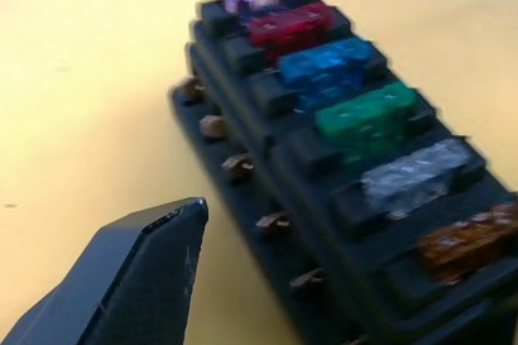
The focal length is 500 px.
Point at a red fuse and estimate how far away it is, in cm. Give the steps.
Pixel: (297, 29)
Opposite edges: (252, 42), (331, 22)
Apparent size = √((331 - 252)² + (42 - 22)²) = 81 px
True size ≈ 2.1 cm
Depth = focal length · true size / apparent size = 500 · 2.1 / 81 = 13.0 cm
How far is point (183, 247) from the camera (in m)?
0.09
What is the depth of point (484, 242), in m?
0.09
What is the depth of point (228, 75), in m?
0.12
